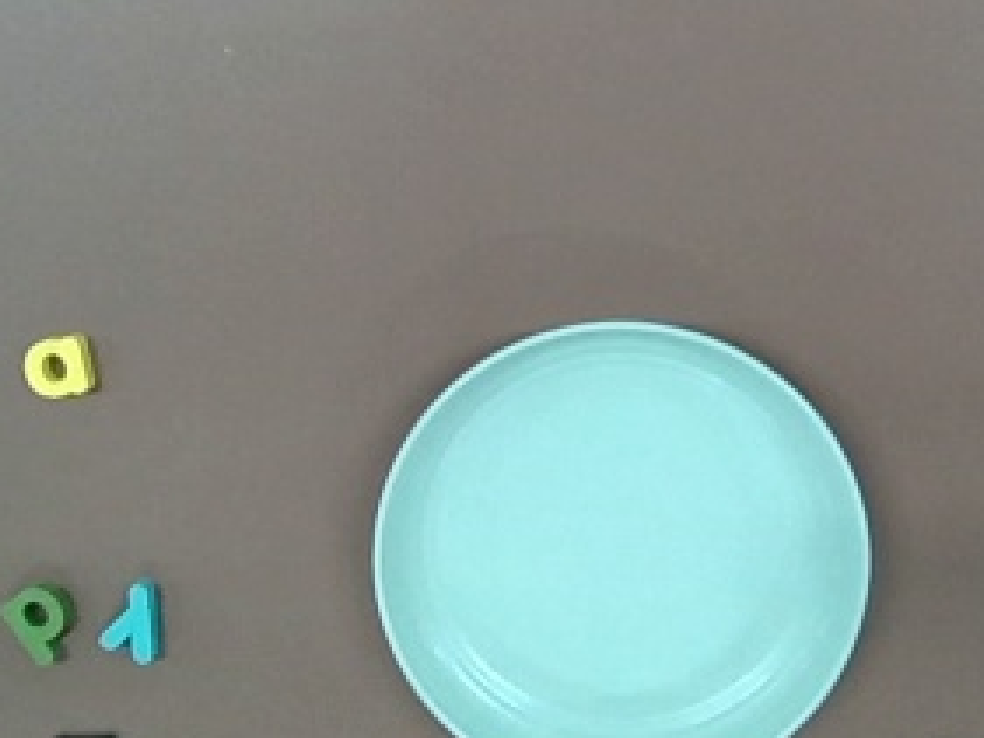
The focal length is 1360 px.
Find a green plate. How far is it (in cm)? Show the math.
Pixel: (621, 557)
Endpoints: (372, 561), (873, 561)
Span in pixels = 873 - 372 = 501 px
Actual span ≈ 20.0 cm
Distance from the camera = focal length × actual span / span in pixels = 1360 × 20.0 / 501 = 54.3 cm
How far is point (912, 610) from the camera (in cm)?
56.6
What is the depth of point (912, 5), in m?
0.530
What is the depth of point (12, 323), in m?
0.558
